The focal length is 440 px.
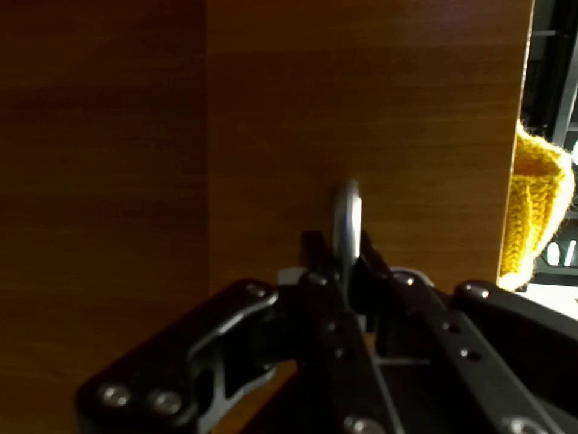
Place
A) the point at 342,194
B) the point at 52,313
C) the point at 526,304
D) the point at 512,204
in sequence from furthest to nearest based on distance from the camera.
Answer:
1. the point at 52,313
2. the point at 512,204
3. the point at 342,194
4. the point at 526,304

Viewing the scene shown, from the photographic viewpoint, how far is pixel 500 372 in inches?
3.38

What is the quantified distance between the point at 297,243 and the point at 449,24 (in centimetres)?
9.5

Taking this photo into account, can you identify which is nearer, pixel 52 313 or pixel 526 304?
pixel 526 304

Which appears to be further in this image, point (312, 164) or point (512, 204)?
point (512, 204)

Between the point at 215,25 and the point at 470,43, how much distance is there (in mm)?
92

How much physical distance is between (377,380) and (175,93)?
309mm

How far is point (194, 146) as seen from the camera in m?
0.348

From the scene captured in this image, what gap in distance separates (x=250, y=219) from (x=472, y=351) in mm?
103

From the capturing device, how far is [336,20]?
16.1 cm

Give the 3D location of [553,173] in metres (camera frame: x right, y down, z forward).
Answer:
(0.187, -0.031, 0.329)

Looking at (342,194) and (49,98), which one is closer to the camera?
(342,194)

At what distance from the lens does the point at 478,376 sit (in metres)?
0.085

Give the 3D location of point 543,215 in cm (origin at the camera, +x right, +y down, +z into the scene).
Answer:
(18.5, -0.1, 33.8)

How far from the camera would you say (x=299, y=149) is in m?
0.171

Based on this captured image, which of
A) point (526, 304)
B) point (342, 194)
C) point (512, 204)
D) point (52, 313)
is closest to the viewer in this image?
point (526, 304)

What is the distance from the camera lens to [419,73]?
0.162 m

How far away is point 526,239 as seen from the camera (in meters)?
0.349

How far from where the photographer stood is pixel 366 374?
83 millimetres

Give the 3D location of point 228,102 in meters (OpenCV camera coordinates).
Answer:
(-0.024, -0.045, 0.171)

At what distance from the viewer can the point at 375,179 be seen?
17.0 cm

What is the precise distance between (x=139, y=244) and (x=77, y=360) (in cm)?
14.5

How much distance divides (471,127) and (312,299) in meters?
0.094
